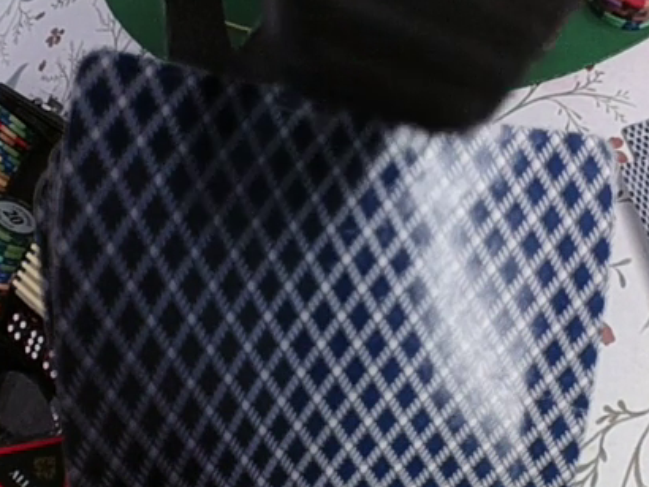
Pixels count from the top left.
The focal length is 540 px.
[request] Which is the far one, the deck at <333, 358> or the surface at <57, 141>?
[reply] It's the surface at <57, 141>.
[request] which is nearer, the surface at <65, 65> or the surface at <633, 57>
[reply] That's the surface at <633, 57>.
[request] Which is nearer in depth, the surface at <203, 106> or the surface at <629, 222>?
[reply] Should be the surface at <203, 106>.
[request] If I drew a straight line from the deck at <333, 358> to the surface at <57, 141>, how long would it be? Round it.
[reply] Straight line: 26 centimeters.
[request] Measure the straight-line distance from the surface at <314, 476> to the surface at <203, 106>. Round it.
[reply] Looks like 4 centimeters.
